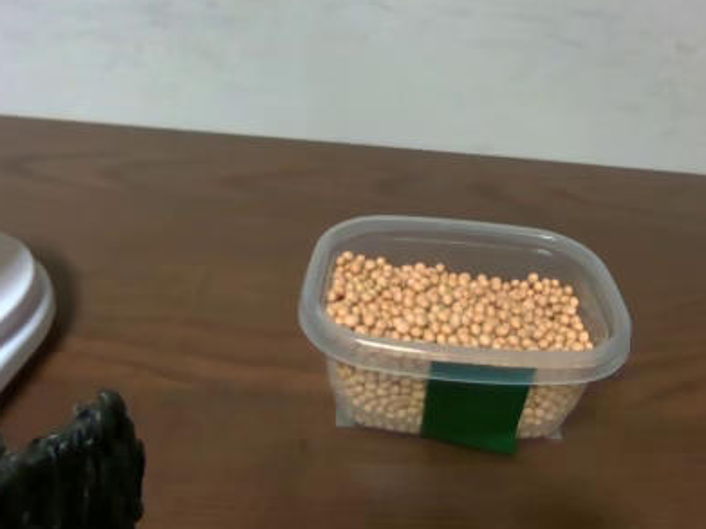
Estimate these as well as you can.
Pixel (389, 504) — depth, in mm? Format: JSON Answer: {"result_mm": 271}
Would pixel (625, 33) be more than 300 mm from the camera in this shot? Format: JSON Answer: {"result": true}
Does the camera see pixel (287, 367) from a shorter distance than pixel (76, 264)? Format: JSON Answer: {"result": true}
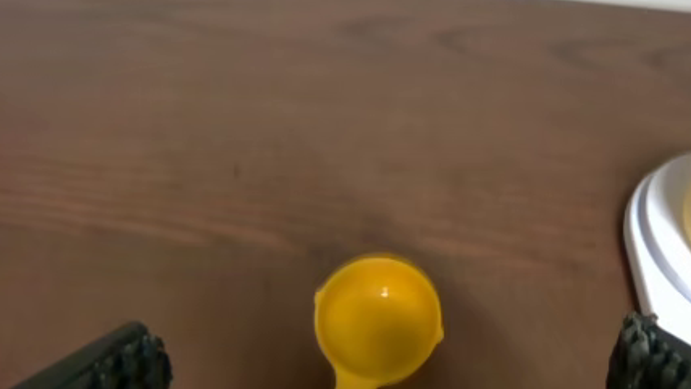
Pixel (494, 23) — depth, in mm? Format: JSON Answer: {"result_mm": 503}
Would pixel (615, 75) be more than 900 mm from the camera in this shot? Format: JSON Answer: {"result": false}
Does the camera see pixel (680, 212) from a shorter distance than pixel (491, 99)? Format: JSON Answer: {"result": true}
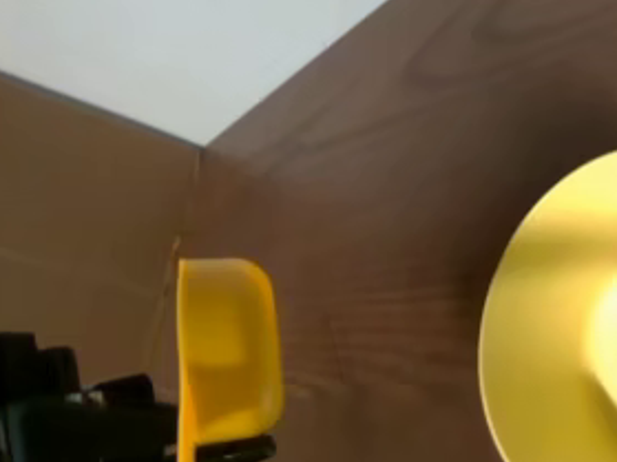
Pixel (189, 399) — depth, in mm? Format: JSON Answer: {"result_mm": 210}
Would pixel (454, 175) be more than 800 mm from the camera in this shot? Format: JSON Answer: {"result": false}
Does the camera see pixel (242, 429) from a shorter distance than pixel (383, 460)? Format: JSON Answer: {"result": true}
